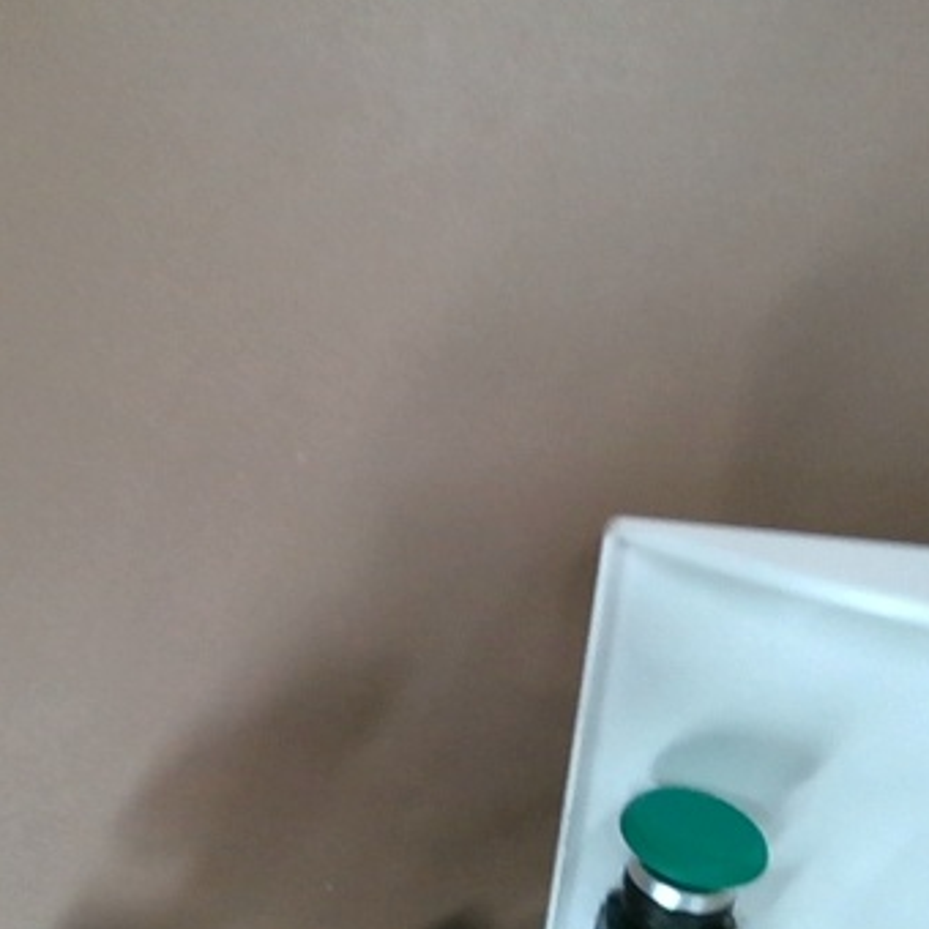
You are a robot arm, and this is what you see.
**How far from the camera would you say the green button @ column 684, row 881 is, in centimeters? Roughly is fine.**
27cm

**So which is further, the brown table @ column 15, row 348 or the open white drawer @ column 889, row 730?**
the brown table

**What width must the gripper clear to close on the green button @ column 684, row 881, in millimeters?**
37mm

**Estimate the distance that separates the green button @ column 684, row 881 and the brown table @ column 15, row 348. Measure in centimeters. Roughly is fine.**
27cm

